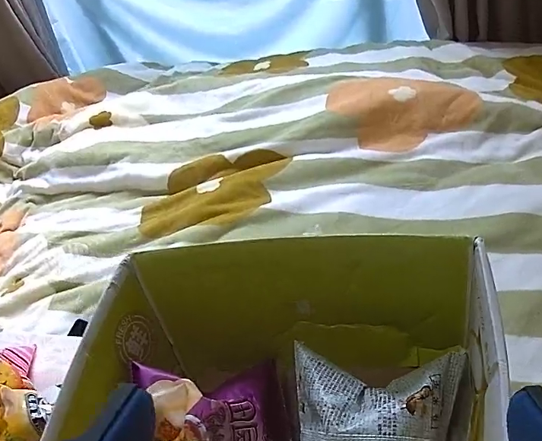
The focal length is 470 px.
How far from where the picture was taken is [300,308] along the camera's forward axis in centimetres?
33.5

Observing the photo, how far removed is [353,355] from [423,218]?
41.3 cm

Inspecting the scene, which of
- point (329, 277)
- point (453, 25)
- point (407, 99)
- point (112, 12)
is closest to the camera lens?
point (329, 277)

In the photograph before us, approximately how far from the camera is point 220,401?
0.277 m

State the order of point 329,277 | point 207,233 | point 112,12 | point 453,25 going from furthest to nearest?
1. point 112,12
2. point 453,25
3. point 207,233
4. point 329,277

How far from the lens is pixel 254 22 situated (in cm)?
141.3

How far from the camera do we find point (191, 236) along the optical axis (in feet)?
2.530

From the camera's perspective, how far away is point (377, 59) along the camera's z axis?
1.072 m

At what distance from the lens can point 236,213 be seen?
78.5 cm

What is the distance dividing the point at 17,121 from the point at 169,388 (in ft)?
4.001

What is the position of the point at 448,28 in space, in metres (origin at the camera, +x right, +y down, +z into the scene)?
(0.470, -0.542, 1.145)

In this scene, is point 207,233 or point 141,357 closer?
point 141,357

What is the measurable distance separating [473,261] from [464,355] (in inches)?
2.74

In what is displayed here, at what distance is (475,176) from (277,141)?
37.5 centimetres

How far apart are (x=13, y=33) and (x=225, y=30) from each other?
730 mm

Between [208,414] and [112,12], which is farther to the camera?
[112,12]

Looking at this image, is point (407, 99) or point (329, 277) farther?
point (407, 99)

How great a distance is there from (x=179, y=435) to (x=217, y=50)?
1426 millimetres

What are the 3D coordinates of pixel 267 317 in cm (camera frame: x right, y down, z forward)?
(-0.3, 7.2, 34.5)

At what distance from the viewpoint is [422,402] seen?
0.250 meters

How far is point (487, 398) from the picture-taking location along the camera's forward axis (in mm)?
207

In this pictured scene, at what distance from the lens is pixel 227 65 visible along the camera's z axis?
1264 millimetres

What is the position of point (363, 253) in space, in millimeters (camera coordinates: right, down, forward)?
(59, 21, 292)
